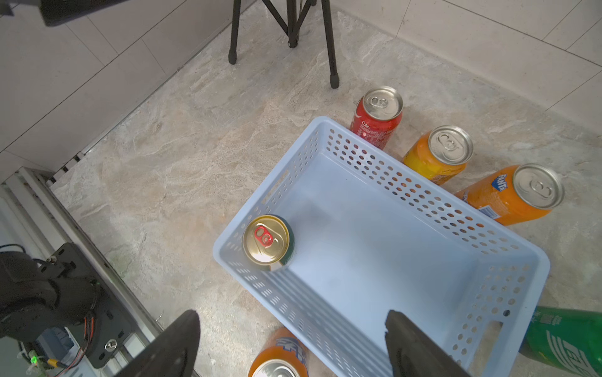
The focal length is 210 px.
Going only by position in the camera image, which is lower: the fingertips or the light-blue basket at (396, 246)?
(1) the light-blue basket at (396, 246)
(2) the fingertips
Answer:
(2)
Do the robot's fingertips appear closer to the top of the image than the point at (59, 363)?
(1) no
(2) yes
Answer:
(2)
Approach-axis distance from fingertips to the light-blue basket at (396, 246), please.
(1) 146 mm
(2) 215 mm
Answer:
(2)
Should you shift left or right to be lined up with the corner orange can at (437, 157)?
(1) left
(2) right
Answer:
(2)
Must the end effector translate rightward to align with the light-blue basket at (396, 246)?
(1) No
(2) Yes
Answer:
(2)
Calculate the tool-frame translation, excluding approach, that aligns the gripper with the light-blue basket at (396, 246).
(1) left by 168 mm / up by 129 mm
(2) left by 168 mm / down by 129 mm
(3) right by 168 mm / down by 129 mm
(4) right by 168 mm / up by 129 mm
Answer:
(3)
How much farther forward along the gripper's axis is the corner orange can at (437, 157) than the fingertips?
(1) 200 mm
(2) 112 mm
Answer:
(1)
